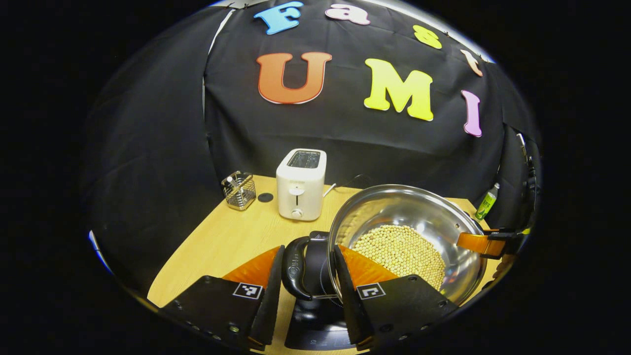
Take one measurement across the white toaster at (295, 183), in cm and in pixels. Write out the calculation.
Real span ≈ 11.4 cm
Edge pixels: (277, 182), (323, 186)
Span in the image = √((323 - 277)² + (186 - 182)²) = 46 px
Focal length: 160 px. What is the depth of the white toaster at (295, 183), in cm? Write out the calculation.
Distance from the camera = focal length · real span / span in the image = 160 · 11.4 / 46 = 39.7 cm
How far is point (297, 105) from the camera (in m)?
0.60
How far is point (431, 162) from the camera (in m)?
0.66
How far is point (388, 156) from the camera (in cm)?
67.5
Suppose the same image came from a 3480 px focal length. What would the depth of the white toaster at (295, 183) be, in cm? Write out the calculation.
Distance from the camera = focal length · real span / span in the image = 3480 · 11.4 / 46 = 862.4 cm
